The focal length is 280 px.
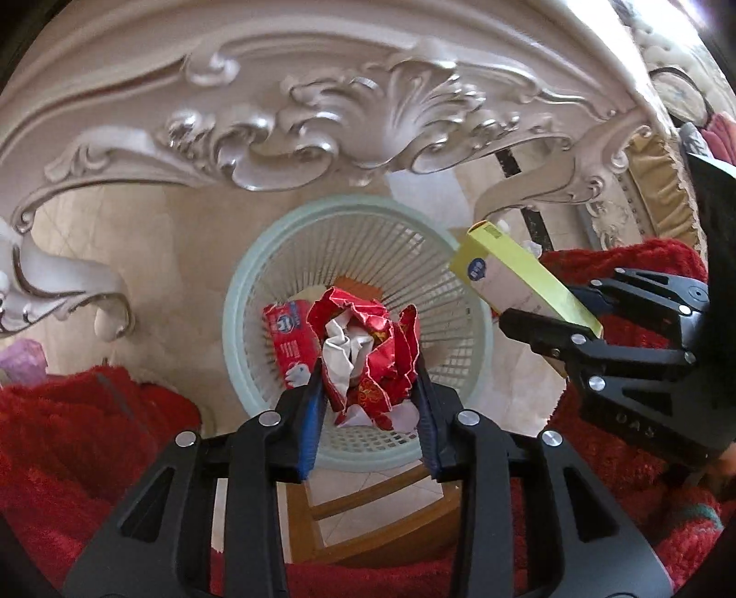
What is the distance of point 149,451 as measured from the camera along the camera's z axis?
0.606ft

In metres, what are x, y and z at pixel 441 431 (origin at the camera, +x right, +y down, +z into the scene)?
(0.020, 0.036, 0.069)

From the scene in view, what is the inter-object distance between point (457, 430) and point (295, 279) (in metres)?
0.255

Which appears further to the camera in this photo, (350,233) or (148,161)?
(350,233)

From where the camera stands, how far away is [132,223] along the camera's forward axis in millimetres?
361

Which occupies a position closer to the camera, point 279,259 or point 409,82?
point 409,82

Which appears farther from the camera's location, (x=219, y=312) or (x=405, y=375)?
(x=219, y=312)

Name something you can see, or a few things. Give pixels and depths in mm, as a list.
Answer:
- pale green slatted waste basket [239,294]: 206 mm
- crumpled red paper ball [368,345]: 94 mm

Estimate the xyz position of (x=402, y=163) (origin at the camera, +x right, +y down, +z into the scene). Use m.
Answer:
(0.025, -0.100, 0.191)

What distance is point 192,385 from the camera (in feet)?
1.200

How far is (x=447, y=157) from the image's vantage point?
8.00 inches

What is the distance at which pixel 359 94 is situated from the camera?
0.375ft

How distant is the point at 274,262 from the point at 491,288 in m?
0.184

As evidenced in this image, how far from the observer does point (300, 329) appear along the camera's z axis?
271 mm

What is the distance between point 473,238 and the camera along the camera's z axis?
0.134 meters

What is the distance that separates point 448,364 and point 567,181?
1.026 feet

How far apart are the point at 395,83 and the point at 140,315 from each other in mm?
472

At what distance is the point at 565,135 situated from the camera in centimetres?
22.2
